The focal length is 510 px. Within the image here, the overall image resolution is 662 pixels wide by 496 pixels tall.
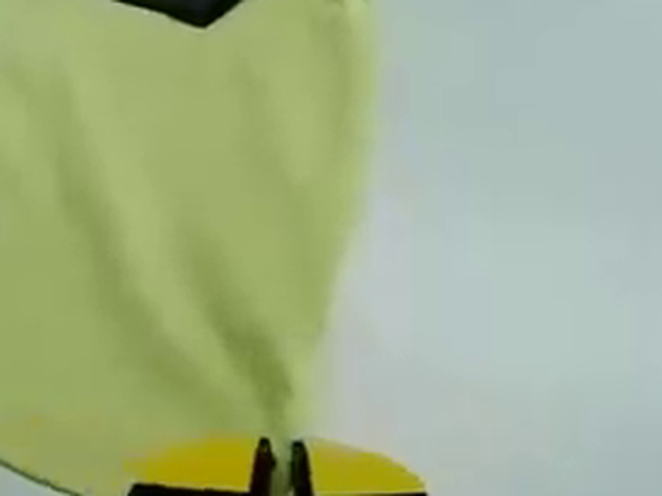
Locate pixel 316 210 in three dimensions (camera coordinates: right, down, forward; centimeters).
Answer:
(-0.4, -1.1, 14.7)

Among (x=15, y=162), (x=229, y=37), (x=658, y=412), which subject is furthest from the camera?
(x=229, y=37)

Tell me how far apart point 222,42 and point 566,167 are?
134 mm

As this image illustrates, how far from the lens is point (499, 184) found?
0.509ft

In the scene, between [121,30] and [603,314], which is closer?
[603,314]

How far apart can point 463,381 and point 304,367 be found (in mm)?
43

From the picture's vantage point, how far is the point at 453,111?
16.7 centimetres

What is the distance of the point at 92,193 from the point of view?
14.7 cm

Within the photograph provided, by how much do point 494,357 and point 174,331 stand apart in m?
0.087

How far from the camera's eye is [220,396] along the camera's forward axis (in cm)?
12.5

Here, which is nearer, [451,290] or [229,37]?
[451,290]

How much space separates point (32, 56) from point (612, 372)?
0.797ft

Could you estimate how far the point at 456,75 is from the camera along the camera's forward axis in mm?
174

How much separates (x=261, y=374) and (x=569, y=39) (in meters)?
0.178

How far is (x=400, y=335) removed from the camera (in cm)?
13.5

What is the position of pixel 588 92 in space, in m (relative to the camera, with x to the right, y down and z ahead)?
(0.102, -0.057, 0.173)

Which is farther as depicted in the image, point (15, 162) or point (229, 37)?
point (229, 37)

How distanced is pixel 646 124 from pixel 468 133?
80mm

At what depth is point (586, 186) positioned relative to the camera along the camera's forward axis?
0.513 ft

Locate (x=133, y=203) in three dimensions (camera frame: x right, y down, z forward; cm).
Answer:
(-6.0, -1.3, 14.6)

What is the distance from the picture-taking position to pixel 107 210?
0.145 m

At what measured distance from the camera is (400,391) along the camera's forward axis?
5.08 inches

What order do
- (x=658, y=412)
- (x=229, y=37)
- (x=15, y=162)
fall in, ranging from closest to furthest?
(x=658, y=412) → (x=15, y=162) → (x=229, y=37)
